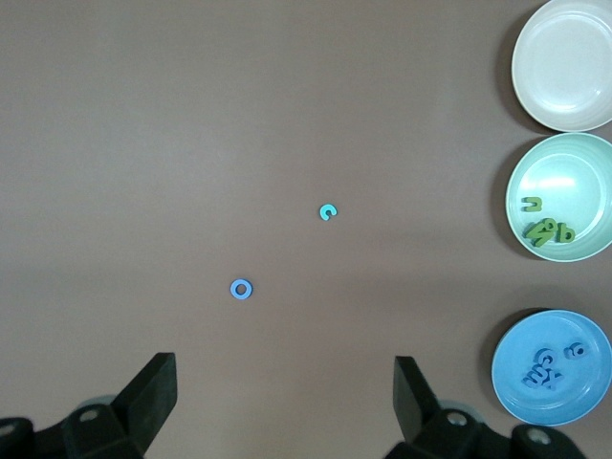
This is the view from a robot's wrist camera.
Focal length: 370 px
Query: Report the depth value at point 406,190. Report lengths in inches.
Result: ~22.9 in
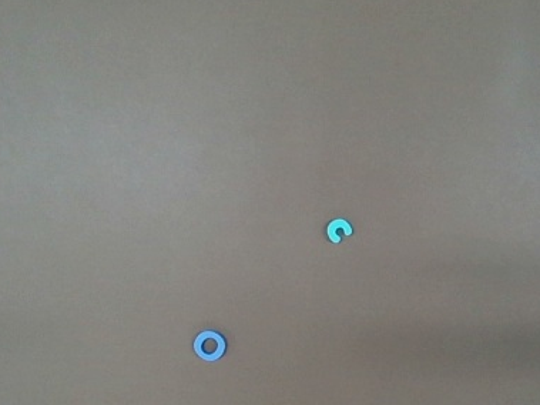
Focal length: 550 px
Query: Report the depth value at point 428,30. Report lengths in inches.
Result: ~22.6 in
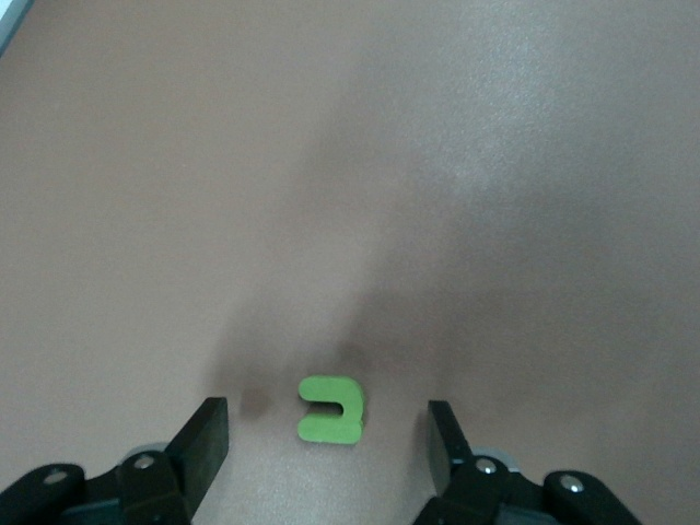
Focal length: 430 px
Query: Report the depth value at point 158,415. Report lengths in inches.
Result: ~6.7 in
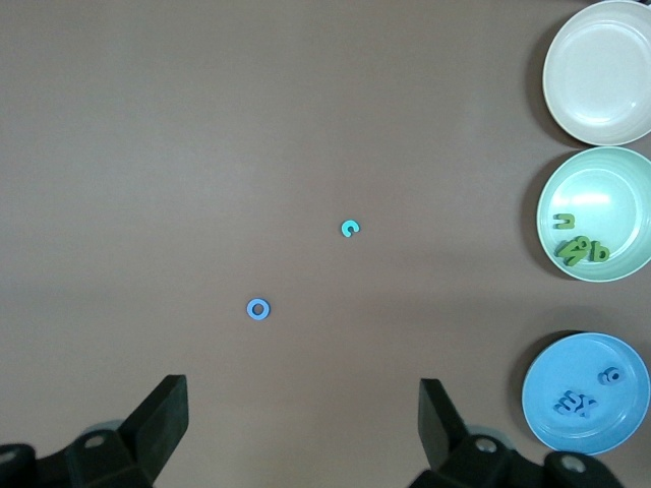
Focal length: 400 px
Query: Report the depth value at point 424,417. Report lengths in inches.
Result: ~5.5 in
